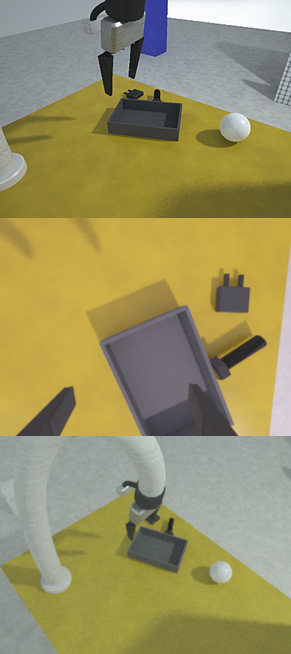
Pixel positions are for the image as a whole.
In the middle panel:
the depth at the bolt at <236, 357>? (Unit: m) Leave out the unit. 0.231
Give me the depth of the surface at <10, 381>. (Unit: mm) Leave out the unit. 228
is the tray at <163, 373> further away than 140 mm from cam Yes.
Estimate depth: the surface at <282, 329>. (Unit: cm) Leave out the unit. 106.3
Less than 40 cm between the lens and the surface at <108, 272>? Yes.
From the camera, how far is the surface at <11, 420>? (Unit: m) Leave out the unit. 0.233
